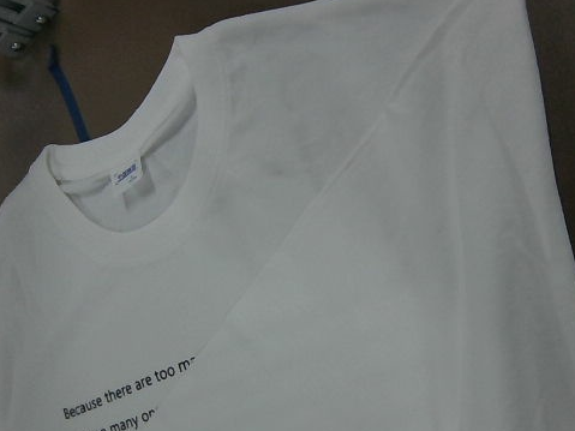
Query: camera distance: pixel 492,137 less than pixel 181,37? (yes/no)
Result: Yes
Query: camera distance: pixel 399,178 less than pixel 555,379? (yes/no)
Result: No
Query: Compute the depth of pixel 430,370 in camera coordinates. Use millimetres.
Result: Depth: 290 mm.
